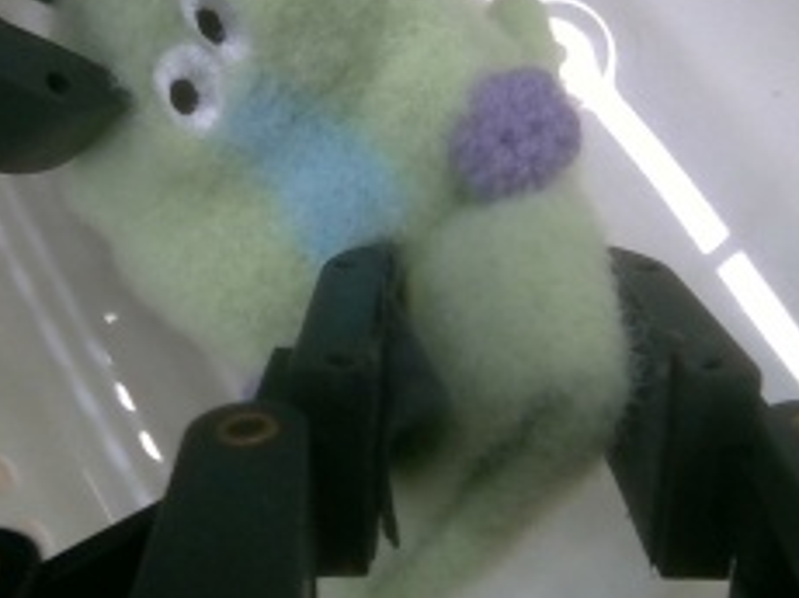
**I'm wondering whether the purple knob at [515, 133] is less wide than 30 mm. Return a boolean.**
true

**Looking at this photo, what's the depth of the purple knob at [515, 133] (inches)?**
3.7 in

